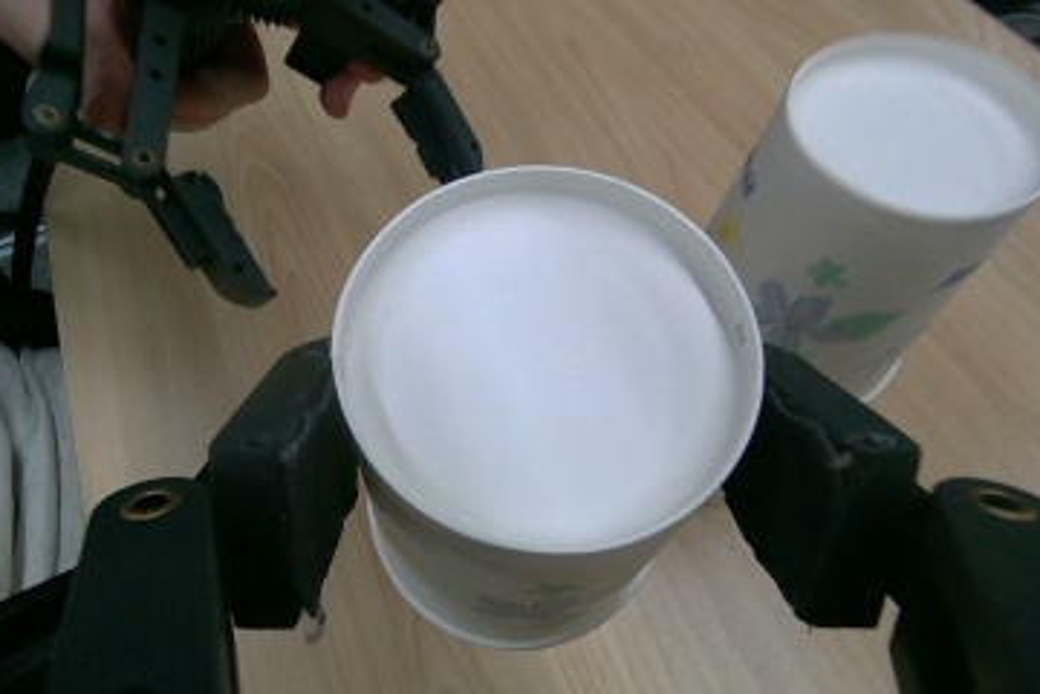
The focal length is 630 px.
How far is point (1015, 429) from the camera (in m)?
0.278
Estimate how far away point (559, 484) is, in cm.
8.0
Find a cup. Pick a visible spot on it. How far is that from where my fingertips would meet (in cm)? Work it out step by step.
Where the fingertips would meet: at (531, 383), depth ≈ 11.2 cm
Cup: at (541, 380), depth ≈ 8.7 cm
Ahead = object depth - fingertip depth = 8.7 - 11.2 = -2.5 cm
Right of the fingertips ≈ 0.0 cm
Down from the fingertips ≈ -0.2 cm
Straight-line distance = √(ahead² + right² + down²) = √((-2.5)² + 0.0² + (-0.2)²) = 2.5 cm
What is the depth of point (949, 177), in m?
0.128
